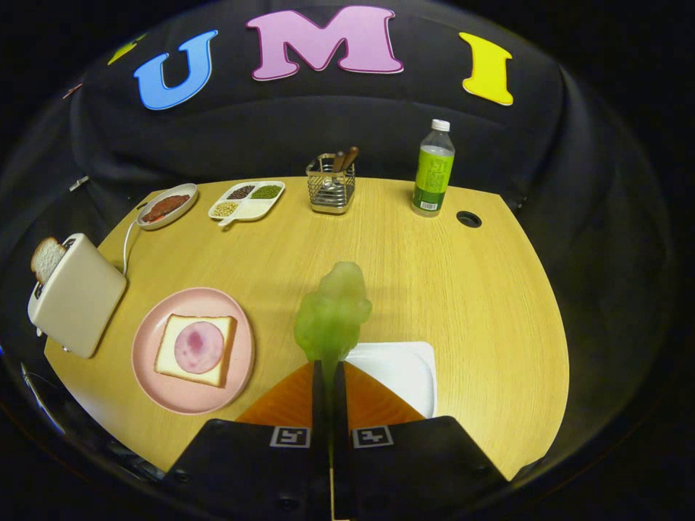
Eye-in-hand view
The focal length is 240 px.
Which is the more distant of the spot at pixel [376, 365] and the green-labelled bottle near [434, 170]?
The green-labelled bottle near [434, 170]
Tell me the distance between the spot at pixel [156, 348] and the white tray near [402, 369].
34.0 cm
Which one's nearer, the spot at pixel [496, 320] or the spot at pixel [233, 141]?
The spot at pixel [496, 320]
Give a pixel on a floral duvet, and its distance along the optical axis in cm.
No floral duvet visible
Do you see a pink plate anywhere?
Yes
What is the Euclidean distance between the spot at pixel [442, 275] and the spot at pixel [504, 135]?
53.9 cm
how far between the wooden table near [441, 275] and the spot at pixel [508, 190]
55.4 cm
